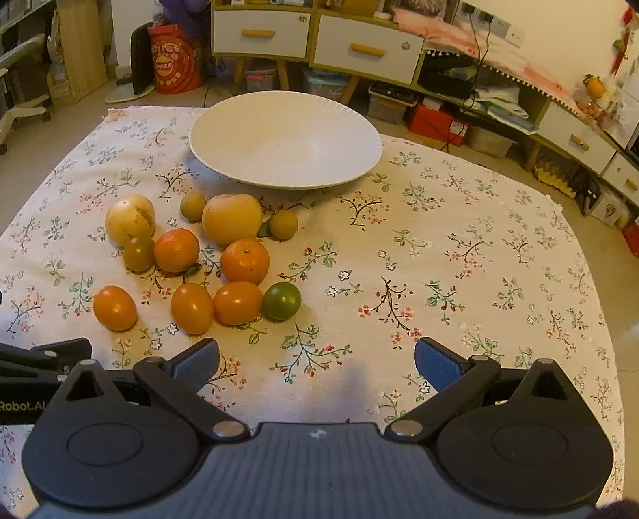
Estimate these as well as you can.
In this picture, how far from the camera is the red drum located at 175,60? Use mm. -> 982 millimeters
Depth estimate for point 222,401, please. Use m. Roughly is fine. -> 0.18 meters
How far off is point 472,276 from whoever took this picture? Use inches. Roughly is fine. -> 11 inches
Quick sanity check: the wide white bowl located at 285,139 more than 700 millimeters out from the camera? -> No
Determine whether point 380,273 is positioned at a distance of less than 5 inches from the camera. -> No
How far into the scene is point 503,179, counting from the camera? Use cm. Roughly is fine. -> 40 centimeters
